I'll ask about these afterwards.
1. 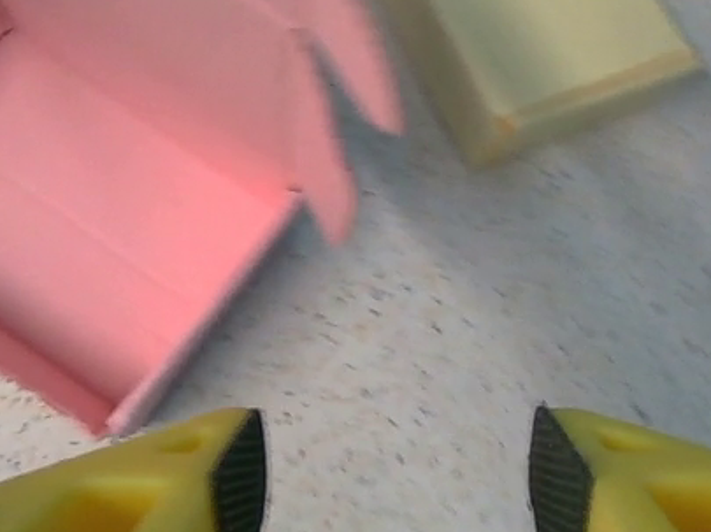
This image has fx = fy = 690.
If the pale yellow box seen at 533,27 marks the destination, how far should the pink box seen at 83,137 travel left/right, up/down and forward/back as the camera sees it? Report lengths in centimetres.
19.0 centimetres to the right; 4.8 centimetres up; 0.9 centimetres forward.
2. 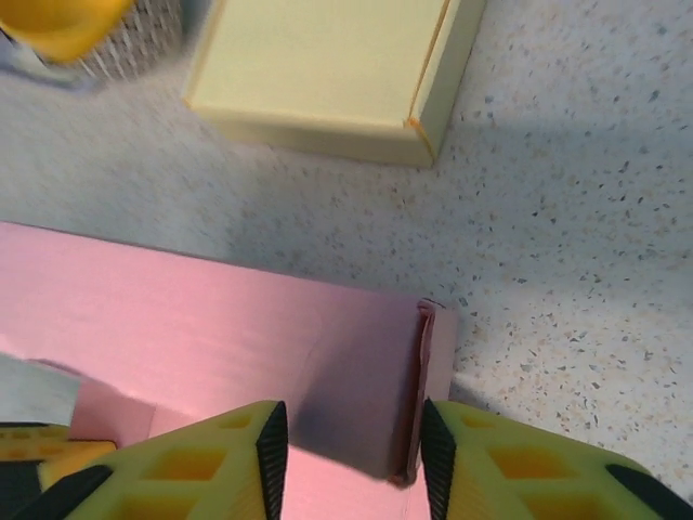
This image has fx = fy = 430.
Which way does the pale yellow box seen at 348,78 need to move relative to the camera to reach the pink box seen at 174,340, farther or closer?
Closer.
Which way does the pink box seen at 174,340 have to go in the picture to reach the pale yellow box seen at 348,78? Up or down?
Up.
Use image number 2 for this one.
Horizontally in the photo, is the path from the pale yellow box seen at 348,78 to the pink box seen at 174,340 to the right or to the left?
Left.
